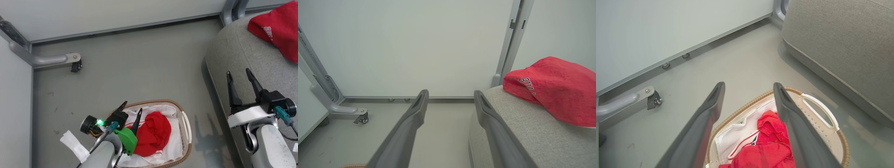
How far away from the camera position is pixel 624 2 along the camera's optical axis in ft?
1.059

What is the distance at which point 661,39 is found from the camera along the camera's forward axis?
0.458 m

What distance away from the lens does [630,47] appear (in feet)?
1.363

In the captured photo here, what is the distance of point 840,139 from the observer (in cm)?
27.4

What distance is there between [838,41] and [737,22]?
45.8 centimetres

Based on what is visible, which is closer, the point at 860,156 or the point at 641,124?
the point at 860,156

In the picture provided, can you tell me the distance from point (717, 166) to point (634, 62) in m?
0.499

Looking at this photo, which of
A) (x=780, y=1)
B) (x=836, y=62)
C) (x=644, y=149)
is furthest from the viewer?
(x=780, y=1)

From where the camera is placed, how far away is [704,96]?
20.04 inches

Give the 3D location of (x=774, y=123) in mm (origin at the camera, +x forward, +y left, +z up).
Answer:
(343, -83, -110)

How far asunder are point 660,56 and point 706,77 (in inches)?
8.33

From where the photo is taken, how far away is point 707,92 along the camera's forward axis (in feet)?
1.702

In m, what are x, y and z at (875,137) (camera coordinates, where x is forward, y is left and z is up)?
(0.396, -0.456, -0.189)

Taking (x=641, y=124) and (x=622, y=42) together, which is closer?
(x=622, y=42)

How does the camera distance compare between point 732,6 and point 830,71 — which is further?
point 732,6

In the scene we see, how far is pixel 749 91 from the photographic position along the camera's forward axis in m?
0.512

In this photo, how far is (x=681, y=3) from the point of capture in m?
0.412

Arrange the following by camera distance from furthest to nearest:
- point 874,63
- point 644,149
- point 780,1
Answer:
1. point 780,1
2. point 644,149
3. point 874,63

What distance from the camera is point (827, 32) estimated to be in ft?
1.114

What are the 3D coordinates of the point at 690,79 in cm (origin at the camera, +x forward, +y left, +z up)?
(55.7, 25.1, 1.9)

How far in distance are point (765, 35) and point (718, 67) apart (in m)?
0.335

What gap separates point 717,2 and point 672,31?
0.222 m

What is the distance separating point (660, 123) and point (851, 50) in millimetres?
676
